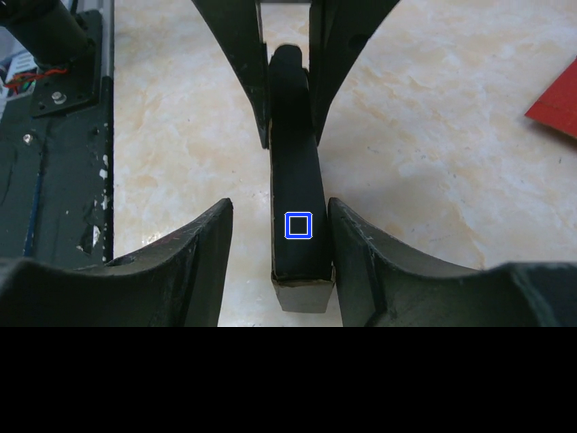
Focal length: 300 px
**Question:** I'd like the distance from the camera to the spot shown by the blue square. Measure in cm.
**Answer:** About 12.4 cm

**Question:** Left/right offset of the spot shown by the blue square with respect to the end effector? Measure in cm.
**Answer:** Right by 0.8 cm

